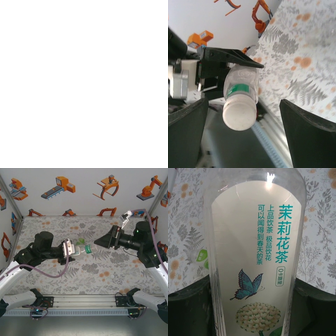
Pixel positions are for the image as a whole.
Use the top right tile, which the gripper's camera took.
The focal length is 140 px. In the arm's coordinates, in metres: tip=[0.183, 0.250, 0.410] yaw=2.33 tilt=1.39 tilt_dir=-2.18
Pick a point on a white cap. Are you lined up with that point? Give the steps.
White cap: pixel (239, 115)
Going straight down, the gripper lands at: (247, 101)
Gap right in the image: about -0.013 m
Gap up in the image: about -0.012 m
Image right, in the arm's axes = (cos(yaw), sin(yaw)) = (cos(2.33), sin(2.33)) = (-0.688, 0.725)
Image up, in the arm's axes = (-sin(yaw), cos(yaw)) = (-0.725, -0.688)
Move = gap right * image right + gap up * image up = -0.013 * (-0.688, 0.725) + (-0.012) * (-0.725, -0.688) = (0.018, -0.001) m
Goal = tip + move = (0.183, 0.250) + (0.018, -0.001) = (0.201, 0.249) m
Distance to move = sqrt(0.018^2 + (-0.001)^2) = 0.018 m
Lined up (within 0.02 m)? 0.018 < 0.02, so yes
